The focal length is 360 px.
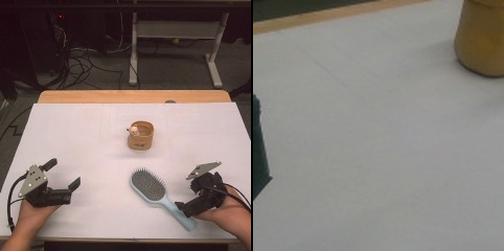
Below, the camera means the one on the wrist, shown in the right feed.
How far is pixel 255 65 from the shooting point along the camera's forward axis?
460 mm

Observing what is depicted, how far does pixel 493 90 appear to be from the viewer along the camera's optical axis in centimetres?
38.8

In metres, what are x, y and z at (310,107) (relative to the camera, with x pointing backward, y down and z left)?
(-0.375, -0.018, 0.067)

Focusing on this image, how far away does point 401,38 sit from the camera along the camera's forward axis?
0.516 meters

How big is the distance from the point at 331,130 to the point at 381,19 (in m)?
0.307

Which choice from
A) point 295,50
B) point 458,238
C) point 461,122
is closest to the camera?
point 458,238

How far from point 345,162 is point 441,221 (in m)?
0.098

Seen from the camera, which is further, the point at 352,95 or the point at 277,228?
the point at 352,95

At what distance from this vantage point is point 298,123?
35.1 cm

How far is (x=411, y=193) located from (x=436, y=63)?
8.92 inches

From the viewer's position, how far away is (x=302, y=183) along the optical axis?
11.29 inches

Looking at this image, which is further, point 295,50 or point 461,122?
point 295,50

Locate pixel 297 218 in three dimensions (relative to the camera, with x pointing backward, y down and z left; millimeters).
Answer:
(-259, 65, 55)

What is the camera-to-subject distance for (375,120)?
0.351m

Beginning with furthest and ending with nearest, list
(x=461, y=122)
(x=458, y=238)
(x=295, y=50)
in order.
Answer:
(x=295, y=50) > (x=461, y=122) > (x=458, y=238)

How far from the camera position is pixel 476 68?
1.357 ft

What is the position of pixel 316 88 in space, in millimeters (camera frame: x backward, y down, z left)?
(-407, -40, 65)

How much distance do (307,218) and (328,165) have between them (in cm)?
5.4

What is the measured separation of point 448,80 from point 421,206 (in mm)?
195

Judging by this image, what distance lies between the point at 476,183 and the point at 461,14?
0.748ft

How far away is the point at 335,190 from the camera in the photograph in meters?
0.278

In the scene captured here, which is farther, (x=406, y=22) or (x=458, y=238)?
(x=406, y=22)

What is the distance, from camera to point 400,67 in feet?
1.456
